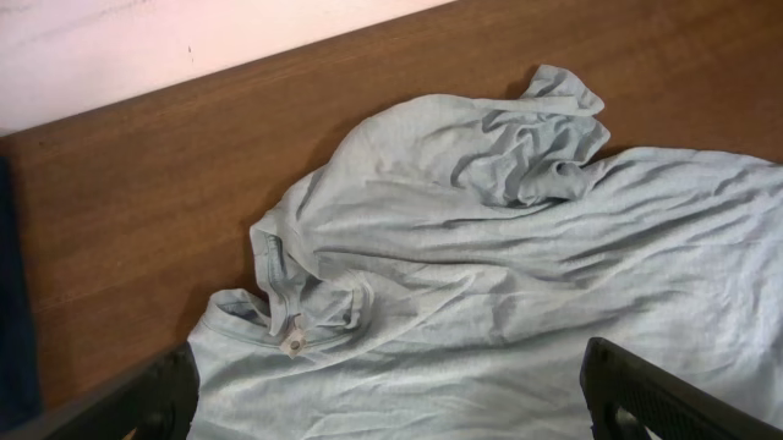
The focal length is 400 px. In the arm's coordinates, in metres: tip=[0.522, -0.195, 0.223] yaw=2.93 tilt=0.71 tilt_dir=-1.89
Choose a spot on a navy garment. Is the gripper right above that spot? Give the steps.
Navy garment: at (20, 390)
Where the gripper would land: (364, 332)
Error right in the image ≈ -0.235 m
Error up in the image ≈ -0.041 m
Image right, in the arm's axes = (cos(yaw), sin(yaw)) = (cos(2.93), sin(2.93)) = (-0.978, 0.210)
Image up, in the arm's axes = (-sin(yaw), cos(yaw)) = (-0.210, -0.978)
Move = error right × image right + error up × image up = -0.235 × (-0.978, 0.210) + (-0.041) × (-0.210, -0.978) = (0.238, -0.009) m
Goal = tip + move = (0.522, -0.195) + (0.238, -0.009) = (0.760, -0.204) m
Length of the move = √(0.238² + (-0.009)²) = 0.238 m
Lined up (within 0.02 m)? 0.238 ≥ 0.02, so no
